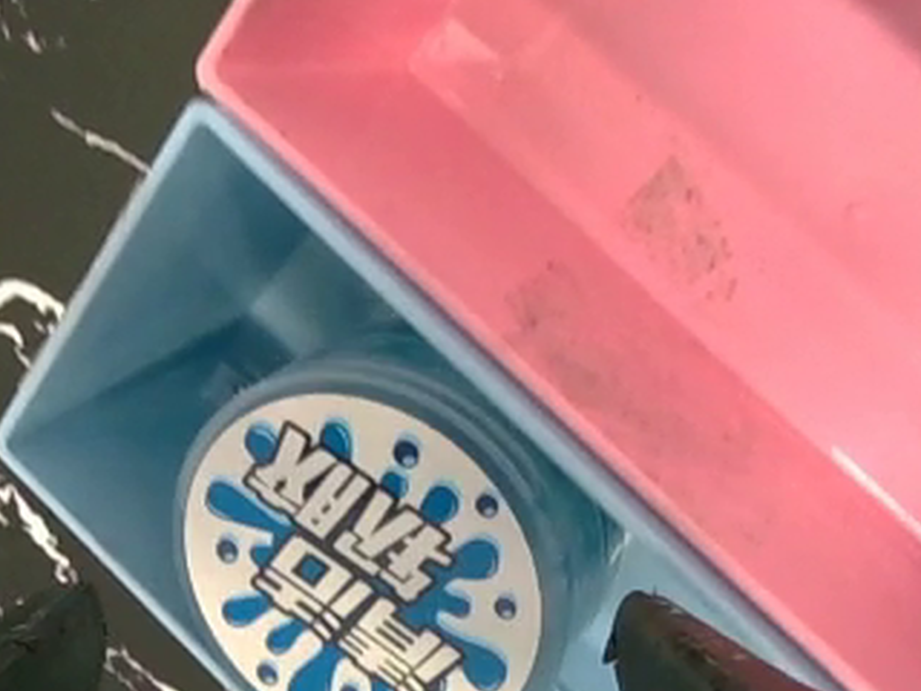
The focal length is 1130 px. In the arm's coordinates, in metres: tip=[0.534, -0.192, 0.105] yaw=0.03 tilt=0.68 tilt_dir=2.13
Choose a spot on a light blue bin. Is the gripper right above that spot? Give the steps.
Light blue bin: pixel (228, 277)
Where the gripper would land: (396, 574)
Error right in the image ≈ -0.054 m
Error up in the image ≈ 0.034 m
Image right, in the arm's axes = (cos(yaw), sin(yaw)) = (cos(0.03), sin(0.03)) = (1.000, 0.030)
Image up, in the arm's axes = (-sin(yaw), cos(yaw)) = (-0.030, 1.000)
Move = error right × image right + error up × image up = -0.054 × (1.000, 0.030) + 0.034 × (-0.030, 1.000) = (-0.055, 0.032) m
Goal = tip + move = (0.534, -0.192) + (-0.055, 0.032) = (0.479, -0.160) m
Length of the move = √((-0.055)² + 0.032²) = 0.064 m
Lined up (within 0.02 m)? 0.064 ≥ 0.02, so no
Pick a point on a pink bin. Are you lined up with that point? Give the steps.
Pink bin: pixel (861, 234)
Where the gripper would land: (396, 574)
Error right in the image ≈ 0.056 m
Error up in the image ≈ 0.044 m
Image right, in the arm's axes = (cos(yaw), sin(yaw)) = (cos(0.03), sin(0.03)) = (1.000, 0.030)
Image up, in the arm's axes = (-sin(yaw), cos(yaw)) = (-0.030, 1.000)
Move = error right × image right + error up × image up = 0.056 × (1.000, 0.030) + 0.044 × (-0.030, 1.000) = (0.055, 0.046) m
Goal = tip + move = (0.534, -0.192) + (0.055, 0.046) = (0.589, -0.146) m
Length of the move = √(0.055² + 0.046²) = 0.072 m
Lined up (within 0.02 m)? 0.072 ≥ 0.02, so no
